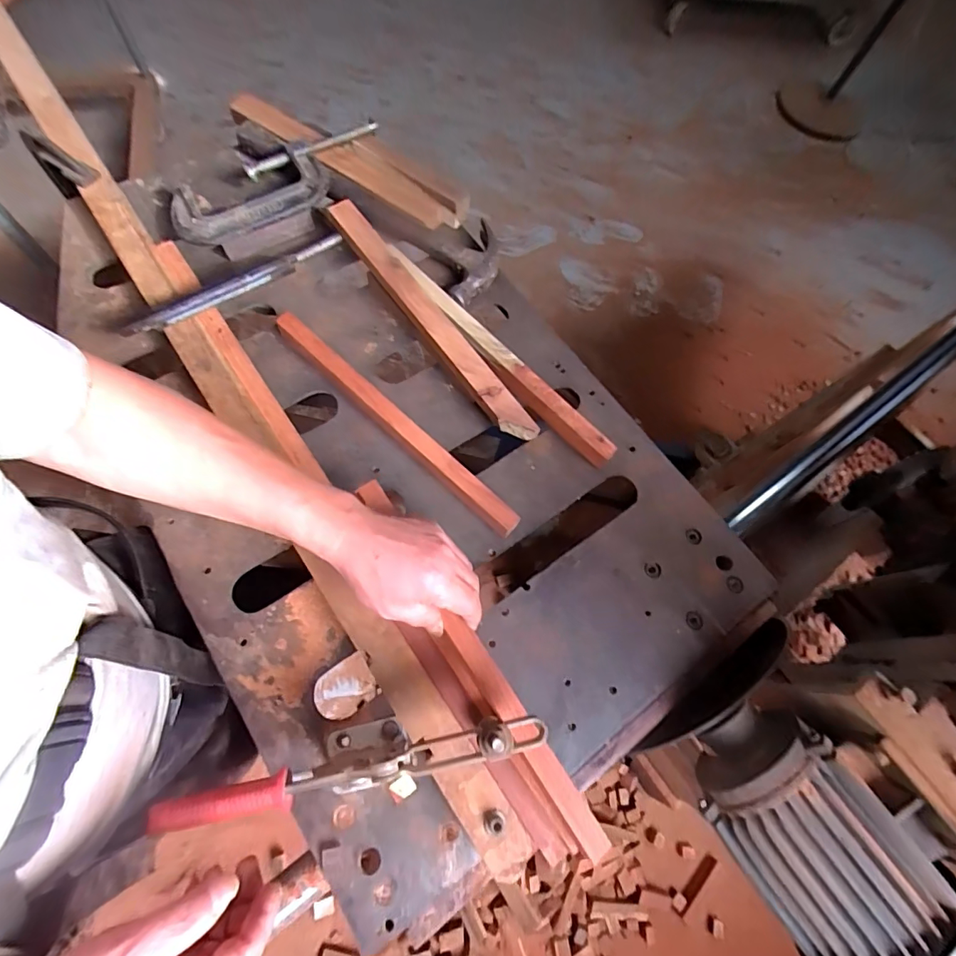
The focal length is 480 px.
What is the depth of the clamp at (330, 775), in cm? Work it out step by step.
Edges: (147, 818), (546, 727)
Physical size across the line of sight ≈ 32.4 cm
Size in the image = √((546 − 147)² + (818 − 727)²) = 409 px
Distance = focal length × physical size / size in the image = 480 × 32.4 / 409 = 38.0 cm
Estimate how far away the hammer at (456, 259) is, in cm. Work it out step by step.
Edges: (334, 180), (473, 300)
Physical size across the line of sight ≈ 24.7 cm
Size in the image = √((473 − 334)² + (300 − 180)²) = 184 px
Distance = focal length × physical size / size in the image = 480 × 24.7 / 184 = 64.4 cm
